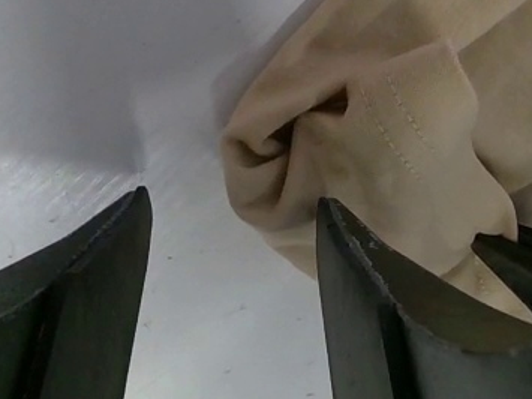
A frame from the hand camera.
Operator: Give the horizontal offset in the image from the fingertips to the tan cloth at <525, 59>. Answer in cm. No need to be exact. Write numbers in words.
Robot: Nine centimetres right
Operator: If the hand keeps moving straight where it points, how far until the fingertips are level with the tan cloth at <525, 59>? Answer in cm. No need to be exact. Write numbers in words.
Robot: Five centimetres
